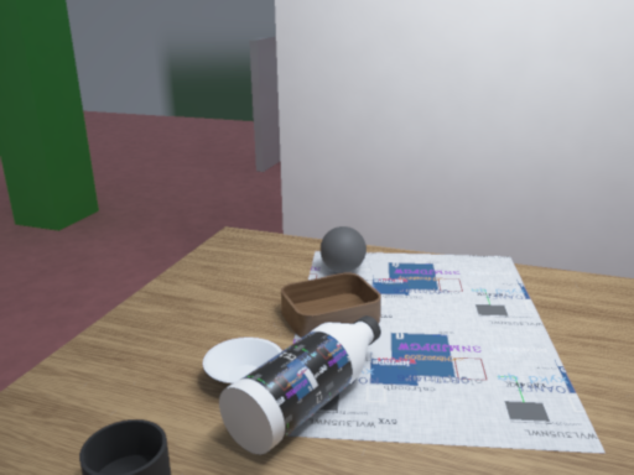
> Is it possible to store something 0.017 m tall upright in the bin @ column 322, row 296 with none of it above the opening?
yes
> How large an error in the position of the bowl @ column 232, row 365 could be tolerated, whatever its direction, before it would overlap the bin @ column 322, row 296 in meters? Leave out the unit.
0.055
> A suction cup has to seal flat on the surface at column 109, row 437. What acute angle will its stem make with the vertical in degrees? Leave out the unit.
90
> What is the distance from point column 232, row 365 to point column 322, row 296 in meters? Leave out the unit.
0.185
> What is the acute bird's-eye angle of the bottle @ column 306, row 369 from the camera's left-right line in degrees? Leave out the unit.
52
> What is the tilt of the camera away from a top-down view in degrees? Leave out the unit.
68
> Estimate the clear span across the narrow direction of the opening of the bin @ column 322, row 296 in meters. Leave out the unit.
0.083
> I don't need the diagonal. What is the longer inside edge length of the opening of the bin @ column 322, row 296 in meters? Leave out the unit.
0.103
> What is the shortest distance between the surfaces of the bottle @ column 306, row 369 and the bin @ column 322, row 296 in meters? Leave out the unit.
0.037
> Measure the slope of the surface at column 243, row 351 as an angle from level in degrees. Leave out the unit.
42
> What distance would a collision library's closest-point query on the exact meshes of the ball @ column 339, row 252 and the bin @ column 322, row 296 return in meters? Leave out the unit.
0.041
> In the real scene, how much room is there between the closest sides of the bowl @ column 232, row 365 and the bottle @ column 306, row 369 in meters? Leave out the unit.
0.006
